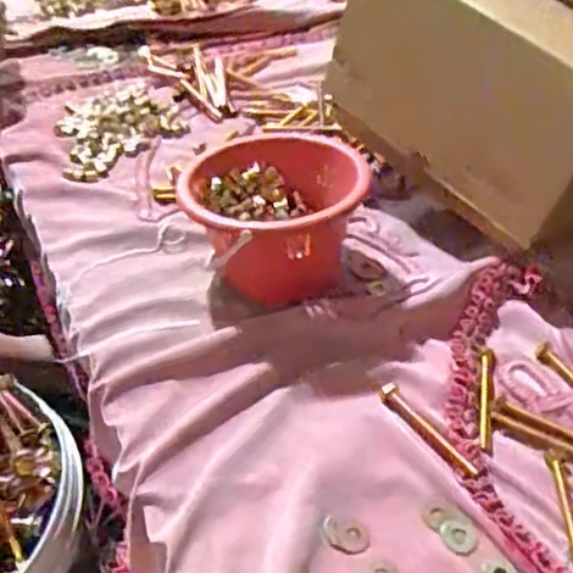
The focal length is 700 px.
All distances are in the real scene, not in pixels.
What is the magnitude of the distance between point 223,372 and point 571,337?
0.33 meters

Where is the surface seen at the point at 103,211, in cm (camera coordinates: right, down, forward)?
(-20.4, -8.3, 78.0)

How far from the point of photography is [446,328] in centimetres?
64.9

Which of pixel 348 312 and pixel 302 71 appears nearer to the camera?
pixel 348 312

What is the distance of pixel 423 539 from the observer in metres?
0.51

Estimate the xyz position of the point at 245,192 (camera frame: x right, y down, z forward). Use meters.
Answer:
(-0.042, -0.098, 0.722)

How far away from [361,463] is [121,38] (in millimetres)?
799

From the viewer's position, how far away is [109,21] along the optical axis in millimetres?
1064

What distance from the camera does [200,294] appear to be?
676mm

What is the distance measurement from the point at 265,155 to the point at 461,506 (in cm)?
39.1

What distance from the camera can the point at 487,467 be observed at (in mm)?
544

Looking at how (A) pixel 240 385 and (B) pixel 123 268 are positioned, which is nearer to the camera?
(A) pixel 240 385

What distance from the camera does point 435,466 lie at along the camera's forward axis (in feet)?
1.80

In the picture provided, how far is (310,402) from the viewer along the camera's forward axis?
59.4cm

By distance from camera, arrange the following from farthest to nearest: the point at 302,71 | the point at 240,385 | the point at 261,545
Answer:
the point at 302,71, the point at 240,385, the point at 261,545

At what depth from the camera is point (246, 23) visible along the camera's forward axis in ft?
3.39

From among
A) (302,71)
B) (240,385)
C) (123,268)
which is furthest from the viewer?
(302,71)

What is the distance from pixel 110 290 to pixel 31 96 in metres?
0.39

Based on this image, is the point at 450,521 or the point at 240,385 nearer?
the point at 450,521

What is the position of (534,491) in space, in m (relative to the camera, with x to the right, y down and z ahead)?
(0.193, 0.159, 0.536)

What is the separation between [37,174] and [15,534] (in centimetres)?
42.1

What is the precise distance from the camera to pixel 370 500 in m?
0.53

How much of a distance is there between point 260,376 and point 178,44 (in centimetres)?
64.3
